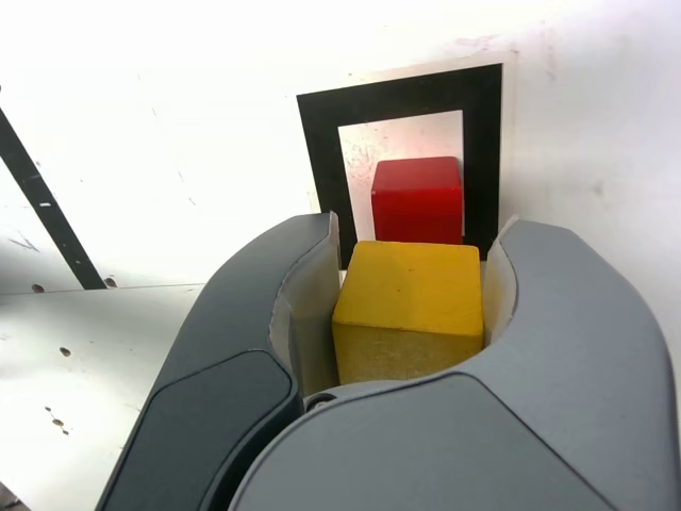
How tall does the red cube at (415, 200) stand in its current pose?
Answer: 41 mm
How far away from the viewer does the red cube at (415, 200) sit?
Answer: 186 mm
